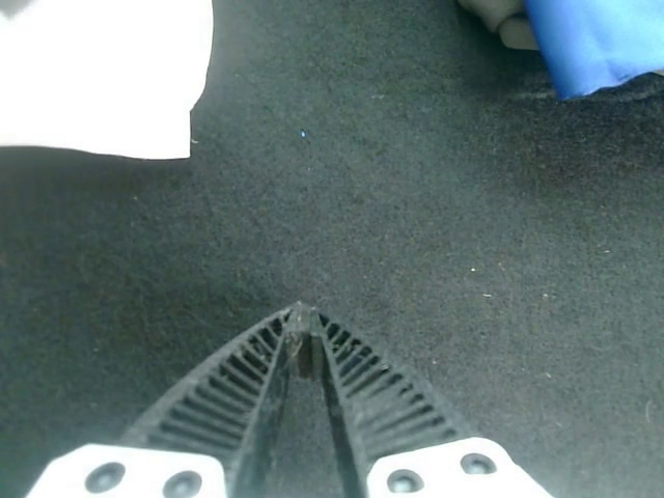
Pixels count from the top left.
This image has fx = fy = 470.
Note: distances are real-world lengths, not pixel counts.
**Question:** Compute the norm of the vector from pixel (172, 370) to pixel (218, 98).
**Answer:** 100 millimeters.

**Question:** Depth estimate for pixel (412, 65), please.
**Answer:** 188 millimeters.

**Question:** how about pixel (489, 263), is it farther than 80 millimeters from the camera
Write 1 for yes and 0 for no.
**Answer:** 1

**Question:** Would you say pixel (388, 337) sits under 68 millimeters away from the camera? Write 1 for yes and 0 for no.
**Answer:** 0

